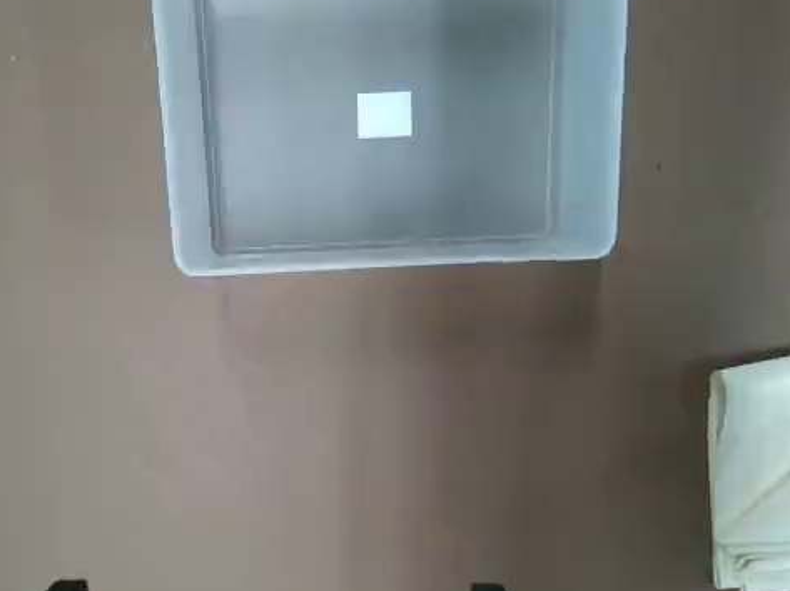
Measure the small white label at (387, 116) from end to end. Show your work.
True size ~ 4.5 cm
Endpoints: (358, 116), (411, 116)
Apparent size = 411 - 358 = 53 px
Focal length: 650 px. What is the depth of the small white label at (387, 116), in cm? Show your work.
Depth = focal length * true size / apparent size = 650 * 4.5 / 53 = 55.2 cm
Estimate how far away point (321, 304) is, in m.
0.577
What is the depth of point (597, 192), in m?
0.481
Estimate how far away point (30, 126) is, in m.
0.548
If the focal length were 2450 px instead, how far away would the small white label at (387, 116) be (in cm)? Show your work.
Depth = focal length * true size / apparent size = 2450 * 4.5 / 53 = 208.0 cm
